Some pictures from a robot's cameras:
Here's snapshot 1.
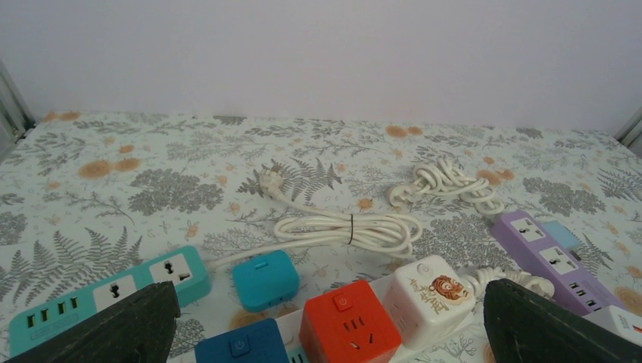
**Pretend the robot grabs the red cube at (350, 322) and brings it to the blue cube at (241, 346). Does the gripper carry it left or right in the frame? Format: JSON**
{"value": "left"}

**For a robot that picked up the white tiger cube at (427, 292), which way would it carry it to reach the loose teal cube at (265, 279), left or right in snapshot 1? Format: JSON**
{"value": "left"}

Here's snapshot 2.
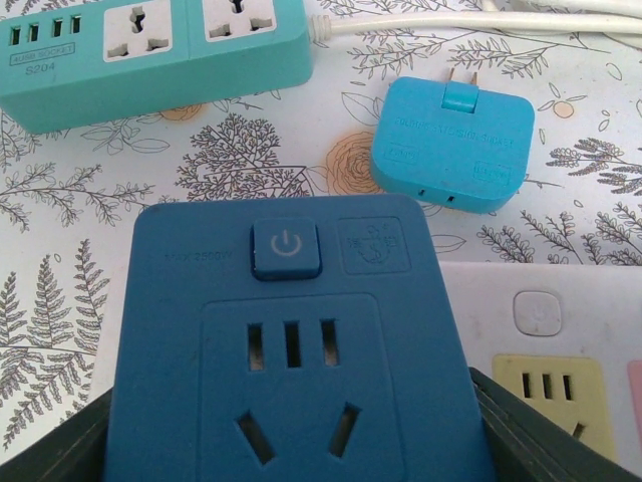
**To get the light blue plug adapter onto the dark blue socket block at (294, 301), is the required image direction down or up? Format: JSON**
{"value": "down"}

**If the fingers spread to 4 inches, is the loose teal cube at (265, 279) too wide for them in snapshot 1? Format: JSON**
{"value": false}

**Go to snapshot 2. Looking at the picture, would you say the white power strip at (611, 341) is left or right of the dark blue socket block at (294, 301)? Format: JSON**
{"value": "right"}

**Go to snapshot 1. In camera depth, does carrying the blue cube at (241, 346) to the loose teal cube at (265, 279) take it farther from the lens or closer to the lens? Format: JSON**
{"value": "farther"}

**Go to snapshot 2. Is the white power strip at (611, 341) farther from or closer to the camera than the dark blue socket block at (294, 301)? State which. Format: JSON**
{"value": "farther"}

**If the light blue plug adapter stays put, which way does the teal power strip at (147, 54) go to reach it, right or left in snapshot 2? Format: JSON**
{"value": "right"}

